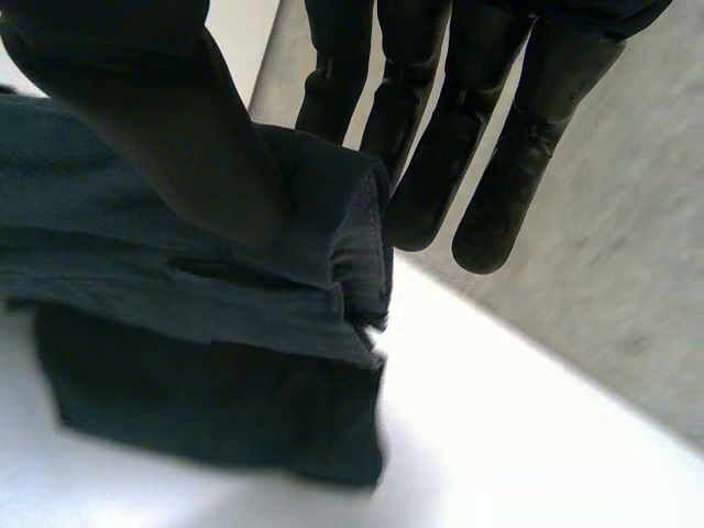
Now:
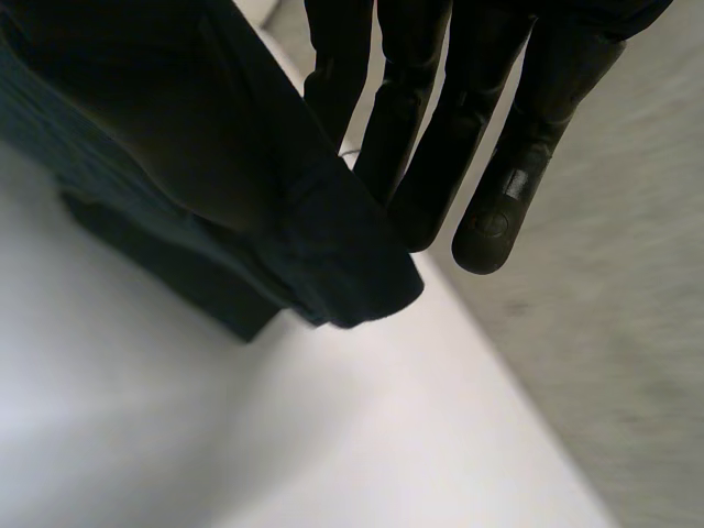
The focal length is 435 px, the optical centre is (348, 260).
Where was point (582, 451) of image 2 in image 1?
out of view
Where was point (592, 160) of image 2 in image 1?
[648, 151]
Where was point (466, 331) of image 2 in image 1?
[589, 394]
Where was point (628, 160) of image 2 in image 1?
[693, 136]
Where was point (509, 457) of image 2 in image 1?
out of view
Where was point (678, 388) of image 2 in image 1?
out of view
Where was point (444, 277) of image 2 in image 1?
[529, 337]
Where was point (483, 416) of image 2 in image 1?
[680, 506]
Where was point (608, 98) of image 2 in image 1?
[636, 83]
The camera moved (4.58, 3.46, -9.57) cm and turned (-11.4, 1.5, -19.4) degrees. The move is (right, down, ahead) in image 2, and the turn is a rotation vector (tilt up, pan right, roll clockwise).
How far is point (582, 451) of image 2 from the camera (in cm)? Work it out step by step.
Same point in image 1: out of view, so can't triangulate
Depth by eye: about 60.7 cm
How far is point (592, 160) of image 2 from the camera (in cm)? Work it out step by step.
Same point in image 1: (648, 151)
Lens distortion: small
Corrected for the turn = (648, 151) rotated by (11.4, -1.5, 19.4) degrees = (679, 169)
Shift in x = 679 - 592 = 87 px
Pixels from centre = 679 - 348 = 331 px
Depth = (focal length * move right - pixels from centre * move ahead) / shift = (435 * 4.58 - 331 * (-9.57)) / 87 = (1992.3 - (-3167.67)) / 87 = 5159.97 / 87 = 59.3 cm
